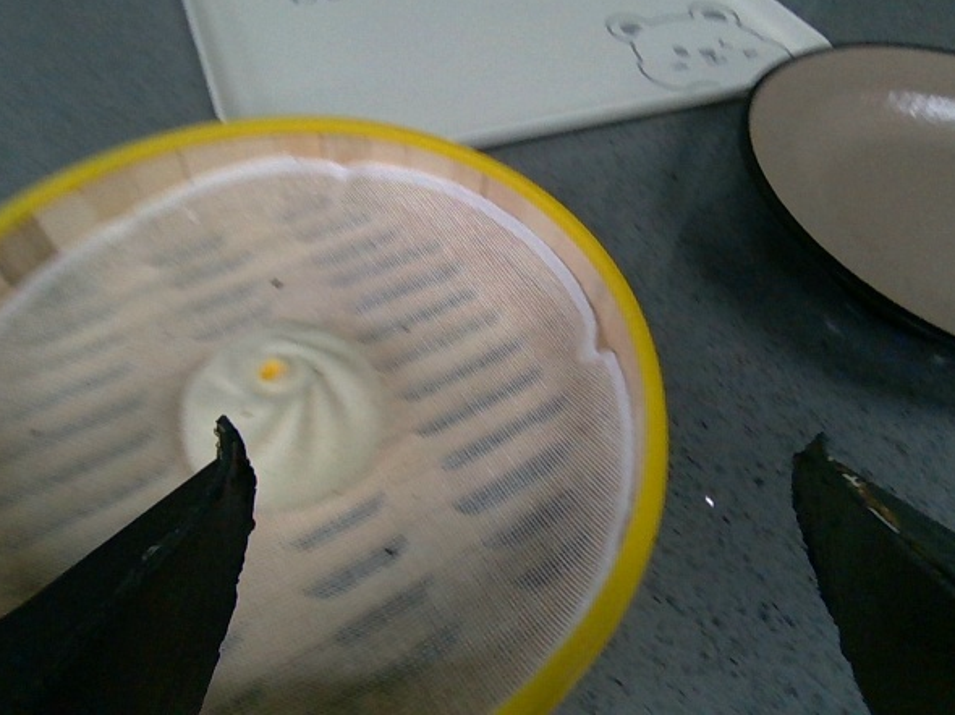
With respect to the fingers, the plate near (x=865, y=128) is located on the right.
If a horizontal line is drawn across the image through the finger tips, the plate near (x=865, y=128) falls above it.
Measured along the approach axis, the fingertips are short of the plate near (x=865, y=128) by 268mm.
